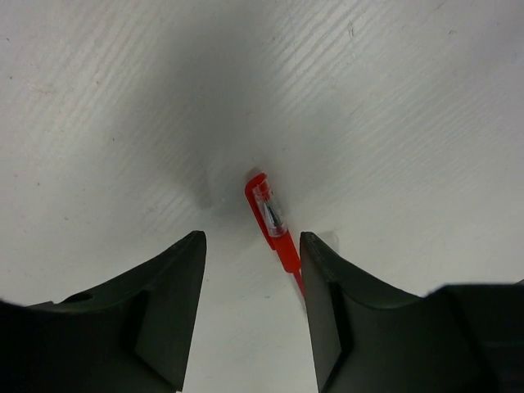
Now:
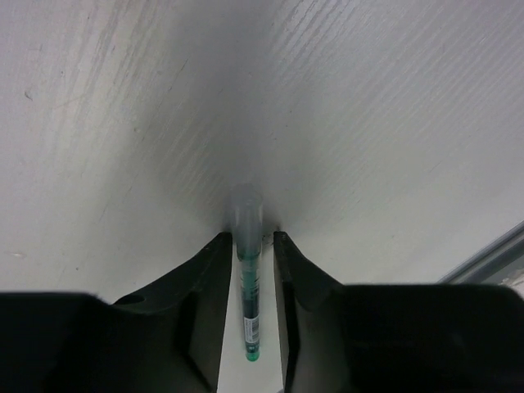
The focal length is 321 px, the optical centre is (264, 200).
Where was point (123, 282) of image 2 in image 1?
[235, 295]
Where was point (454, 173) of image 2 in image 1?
[489, 244]
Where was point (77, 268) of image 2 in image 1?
[209, 281]
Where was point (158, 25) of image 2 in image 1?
[358, 134]
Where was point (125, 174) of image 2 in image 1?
[286, 218]
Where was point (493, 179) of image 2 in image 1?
[510, 250]
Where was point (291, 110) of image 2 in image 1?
[409, 192]
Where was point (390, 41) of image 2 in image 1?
[480, 161]
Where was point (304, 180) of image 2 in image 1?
[396, 236]
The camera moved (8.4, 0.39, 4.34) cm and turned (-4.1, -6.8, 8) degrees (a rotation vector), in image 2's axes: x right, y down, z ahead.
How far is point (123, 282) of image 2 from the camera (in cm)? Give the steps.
Same point in image 1: (235, 295)
Lens distortion: small
With the camera's turn undone = (235, 295) rotated by (4.1, 6.8, -8) degrees = (285, 271)
Parallax in x = 285 − 123 = 162 px
Pixels from centre = 285 − 264 = 21 px
Depth = (focal length × move right − pixels from centre × move ahead) ÷ parallax = (321 × 8.4 − 21 × 4.34) ÷ 162 = (2696.4 − 91.14) ÷ 162 = 2605.26 ÷ 162 = 16.1 cm
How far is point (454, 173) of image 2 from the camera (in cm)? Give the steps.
Same point in image 1: (489, 244)
Lens distortion: small
With the camera's turn undone = (489, 244) rotated by (4.1, 6.8, -8) degrees = (553, 187)
Parallax in x = 553 − 454 = 99 px
Pixels from centre = 553 − 264 = 289 px
Depth = (focal length × move right − pixels from centre × move ahead) ÷ parallax = (321 × 8.4 − 289 × 4.34) ÷ 99 = (2696.4 − 1254.26) ÷ 99 = 1442.14 ÷ 99 = 14.6 cm
